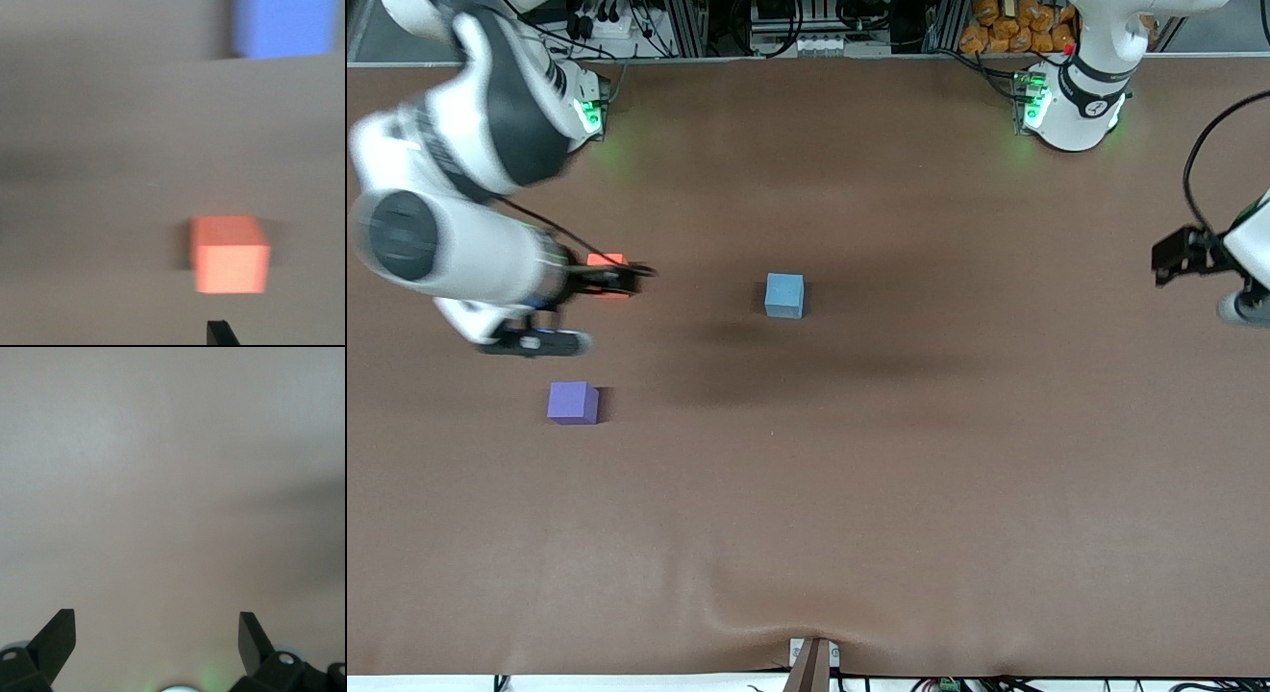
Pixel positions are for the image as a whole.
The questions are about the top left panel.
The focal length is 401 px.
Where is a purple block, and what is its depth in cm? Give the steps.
Location: (286, 13)
Edge pixels: (231, 19), (337, 10)
Size in pixels = sqrt((337 - 231)^2 + (19 - 10)^2) = 106 px
Real size ≈ 8.4 cm
Distance from the camera = focal length * real size / size in pixels = 401 * 8.4 / 106 = 31.8 cm
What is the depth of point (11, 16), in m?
0.366
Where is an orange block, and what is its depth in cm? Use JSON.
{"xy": [230, 252], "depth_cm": 40.5}
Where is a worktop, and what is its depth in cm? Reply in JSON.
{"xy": [41, 89], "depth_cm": 39.5}
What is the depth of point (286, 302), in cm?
49.6
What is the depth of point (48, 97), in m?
0.398
